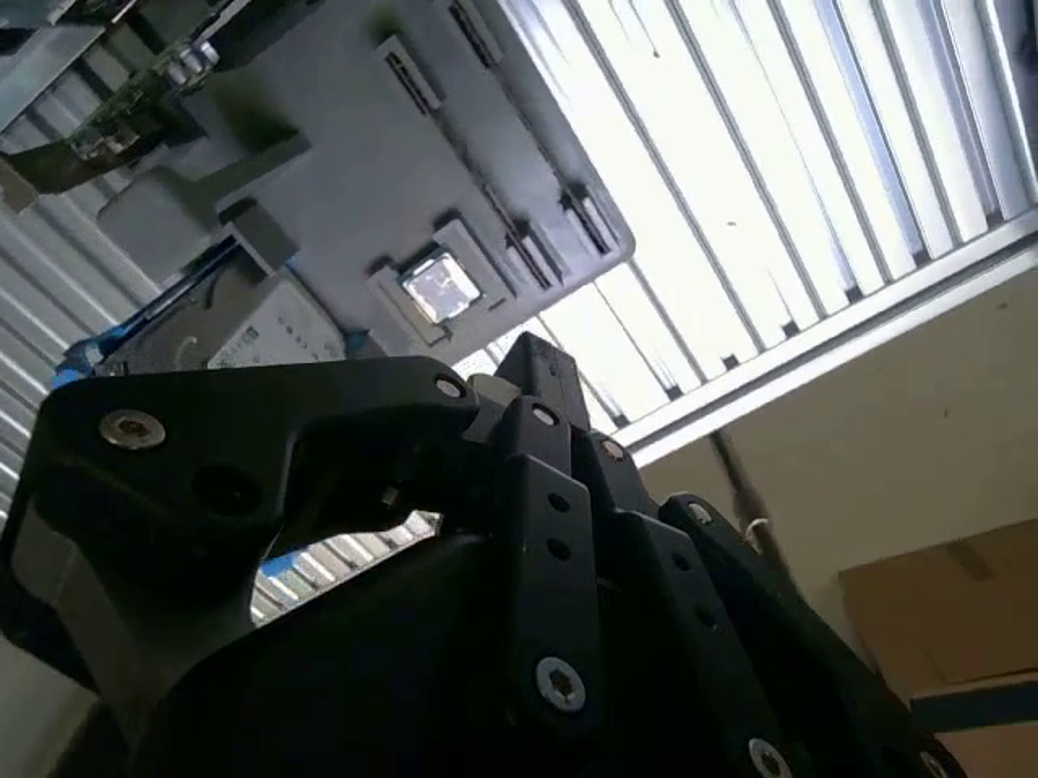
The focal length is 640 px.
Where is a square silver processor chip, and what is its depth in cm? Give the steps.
Position in the image: (438, 284)
Endpoints: (422, 263), (460, 314)
Size in the image = √((460 - 422)² + (314 - 263)²) = 64 px
True size ≈ 3.5 cm
Depth = focal length · true size / size in the image = 640 · 3.5 / 64 = 35.0 cm
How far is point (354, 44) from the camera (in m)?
0.30
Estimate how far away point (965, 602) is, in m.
1.43
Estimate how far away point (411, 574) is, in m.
0.08
